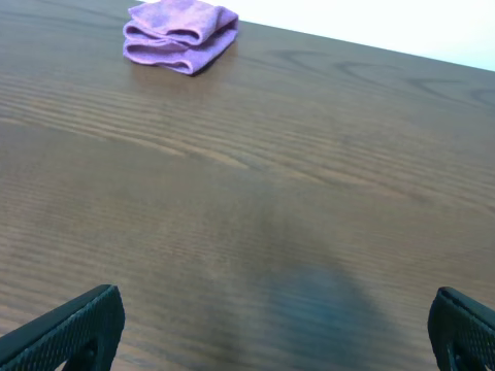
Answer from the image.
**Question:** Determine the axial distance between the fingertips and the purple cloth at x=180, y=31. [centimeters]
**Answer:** 37.4 centimeters.

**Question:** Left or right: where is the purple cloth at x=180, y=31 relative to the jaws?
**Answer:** Left.

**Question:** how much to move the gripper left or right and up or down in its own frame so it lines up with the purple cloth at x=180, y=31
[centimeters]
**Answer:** 11.3 centimeters left / 6.3 centimeters up.

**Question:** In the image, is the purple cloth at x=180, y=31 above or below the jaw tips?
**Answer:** Above.

